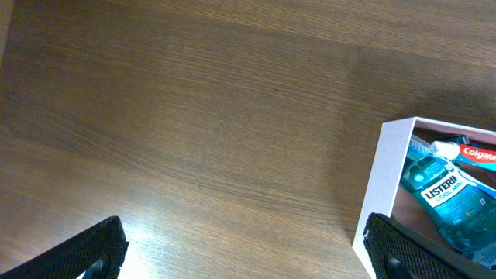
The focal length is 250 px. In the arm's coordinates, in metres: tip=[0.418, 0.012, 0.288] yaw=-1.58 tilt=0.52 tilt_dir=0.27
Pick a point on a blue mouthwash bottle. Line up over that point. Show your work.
Blue mouthwash bottle: at (459, 205)
Where the gripper would land: (277, 169)
Offset right in the image: about 0.231 m
Offset up in the image: about -0.038 m
Image right, in the arm's axes = (cos(yaw), sin(yaw)) = (cos(-1.58), sin(-1.58)) = (-0.009, -1.000)
Image up, in the arm's axes = (-sin(yaw), cos(yaw)) = (1.000, -0.009)
Move = offset right * image right + offset up * image up = 0.231 * (-0.009, -1.000) + (-0.038) * (1.000, -0.009) = (-0.040, -0.231) m
New position = tip + move = (0.418, 0.012) + (-0.040, -0.231) = (0.378, -0.219) m
Distance to move = sqrt((-0.040)^2 + (-0.231)^2) = 0.234 m
Lined up to begin with (within 0.02 m)? 0.234 >= 0.02, so no
